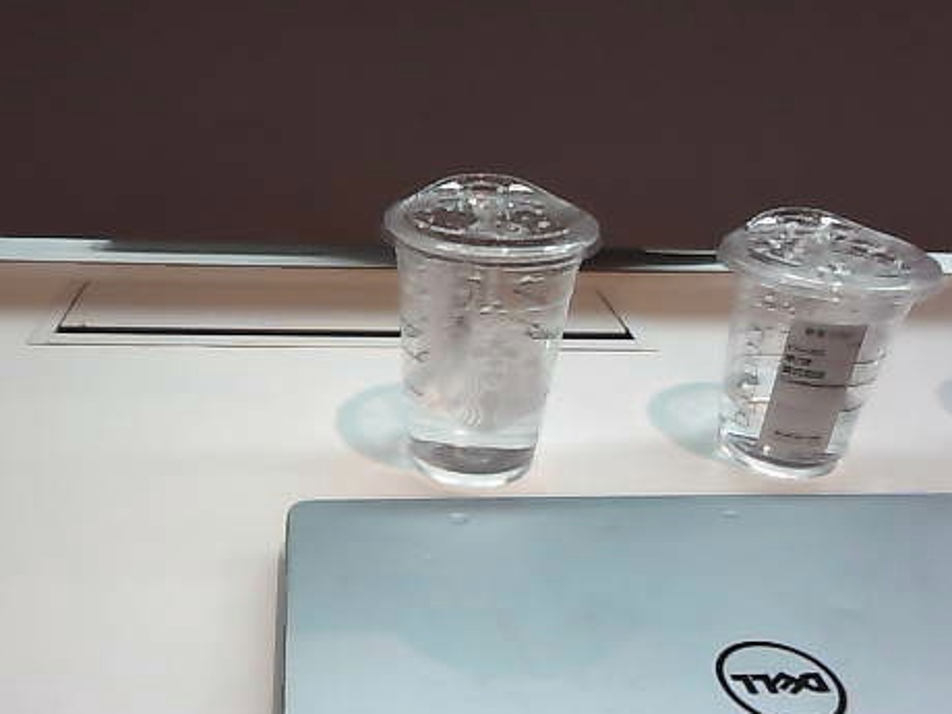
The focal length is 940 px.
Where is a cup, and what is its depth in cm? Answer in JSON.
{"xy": [491, 249], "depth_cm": 38.9}
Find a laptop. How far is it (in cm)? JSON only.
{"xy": [799, 665], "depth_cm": 31.8}
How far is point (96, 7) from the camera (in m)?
0.62
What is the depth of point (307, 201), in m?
0.70
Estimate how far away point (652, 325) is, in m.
0.64
